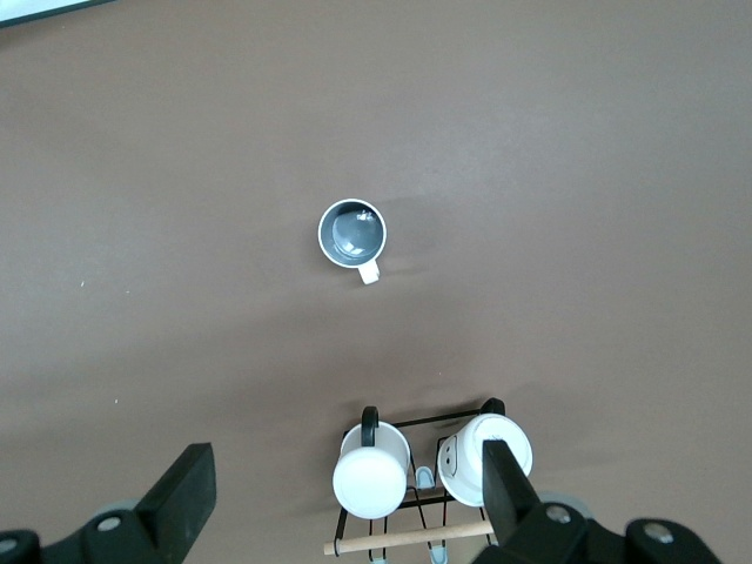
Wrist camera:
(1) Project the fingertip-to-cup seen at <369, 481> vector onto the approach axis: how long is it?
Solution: 342 millimeters
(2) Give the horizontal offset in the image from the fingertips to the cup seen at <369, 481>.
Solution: Right: 3 millimeters
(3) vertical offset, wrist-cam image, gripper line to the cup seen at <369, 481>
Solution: Down: 211 millimeters
